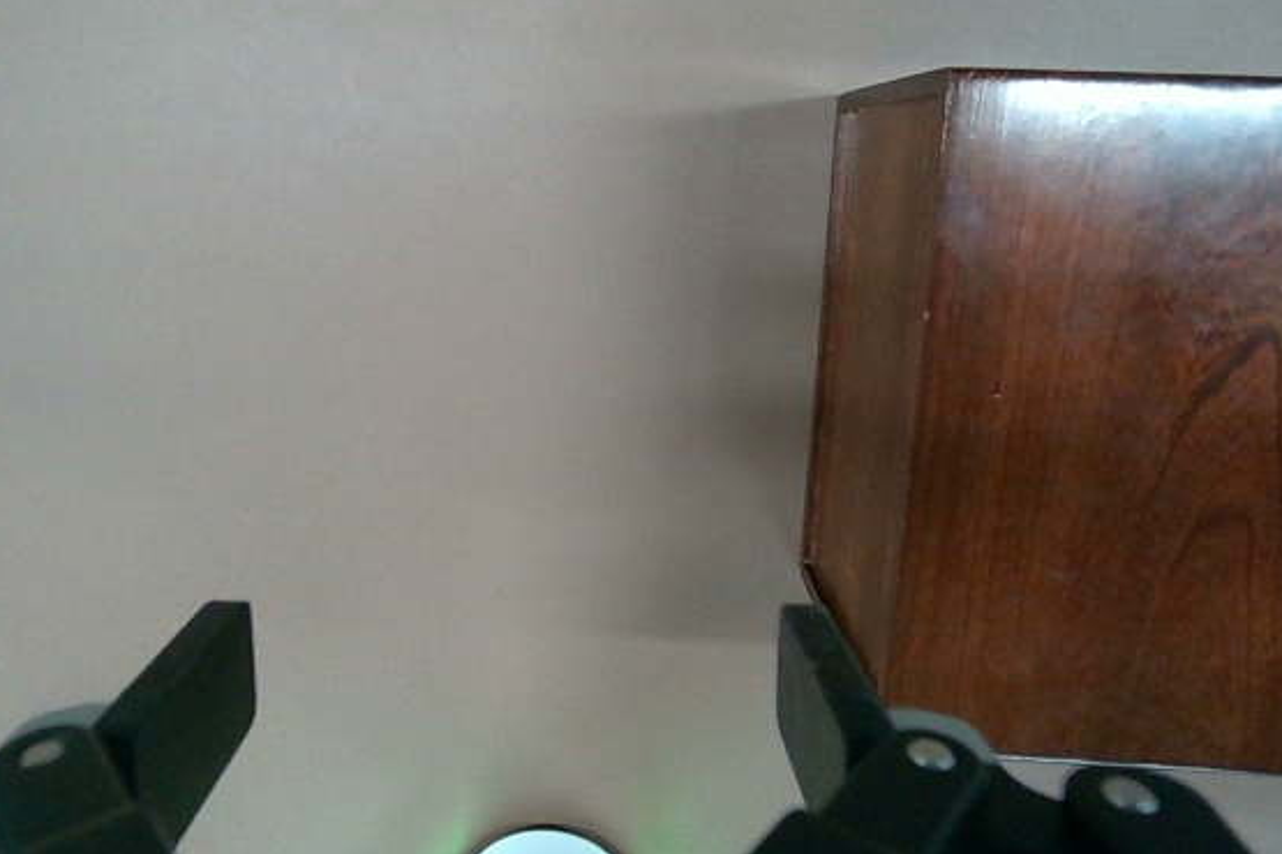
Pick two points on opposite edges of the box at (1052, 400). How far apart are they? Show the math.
Physical size ≈ 33.6 cm
Edges: (1052, 75), (1052, 753)
Size in pixels = 753 - 75 = 678 px
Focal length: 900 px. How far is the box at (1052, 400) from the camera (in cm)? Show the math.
Depth = focal length * physical size / size in pixels = 900 * 33.6 / 678 = 44.6 cm
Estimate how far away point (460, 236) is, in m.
0.638
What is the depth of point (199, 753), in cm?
13.0
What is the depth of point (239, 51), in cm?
62.3
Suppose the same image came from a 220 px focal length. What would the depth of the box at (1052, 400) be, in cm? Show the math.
Depth = focal length * physical size / size in pixels = 220 * 33.6 / 678 = 10.9 cm
